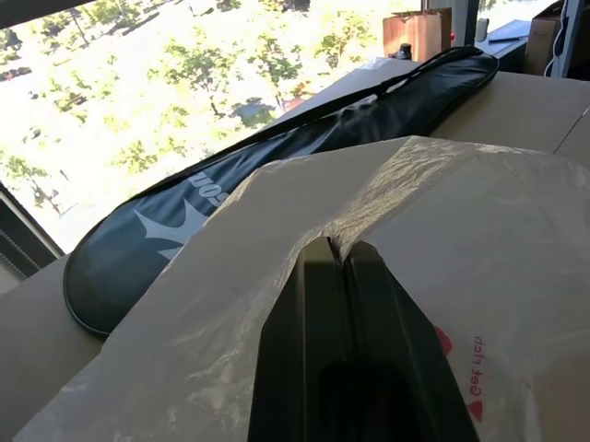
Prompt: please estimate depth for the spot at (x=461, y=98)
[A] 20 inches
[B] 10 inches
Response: A

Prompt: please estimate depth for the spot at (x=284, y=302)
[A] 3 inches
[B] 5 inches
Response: A

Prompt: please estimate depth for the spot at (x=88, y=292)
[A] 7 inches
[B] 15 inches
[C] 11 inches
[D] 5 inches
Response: B

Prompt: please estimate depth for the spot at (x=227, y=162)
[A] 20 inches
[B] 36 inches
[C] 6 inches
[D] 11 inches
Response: A

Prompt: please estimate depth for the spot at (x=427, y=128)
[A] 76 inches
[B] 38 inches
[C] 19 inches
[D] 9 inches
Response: C

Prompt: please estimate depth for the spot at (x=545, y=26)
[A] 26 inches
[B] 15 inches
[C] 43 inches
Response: C

